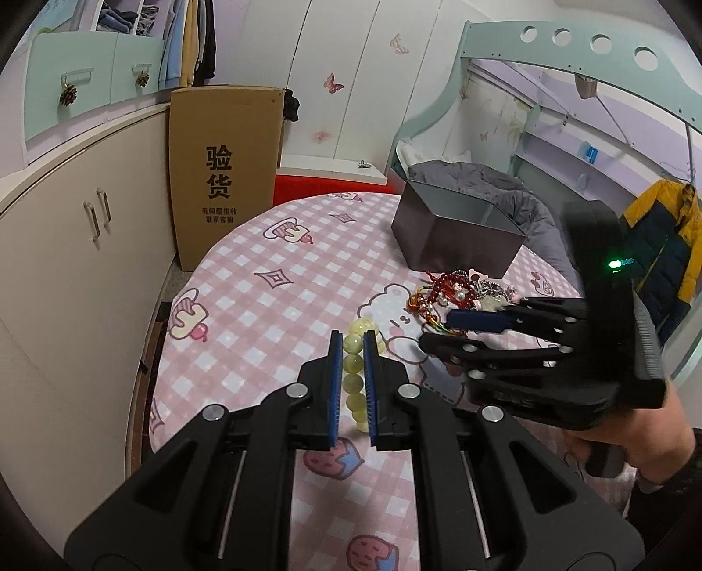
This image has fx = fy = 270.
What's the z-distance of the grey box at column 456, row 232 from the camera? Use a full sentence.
The grey box at column 456, row 232 sits about 26.0 centimeters away.
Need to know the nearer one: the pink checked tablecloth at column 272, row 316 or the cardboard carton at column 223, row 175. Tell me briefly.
That's the pink checked tablecloth.
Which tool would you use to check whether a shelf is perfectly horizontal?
A spirit level
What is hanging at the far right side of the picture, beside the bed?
It is a yellow and dark navy jacket.
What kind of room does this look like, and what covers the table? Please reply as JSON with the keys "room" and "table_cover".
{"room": "bedroom", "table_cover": "pink and white checked tablecloth with cartoon prints"}
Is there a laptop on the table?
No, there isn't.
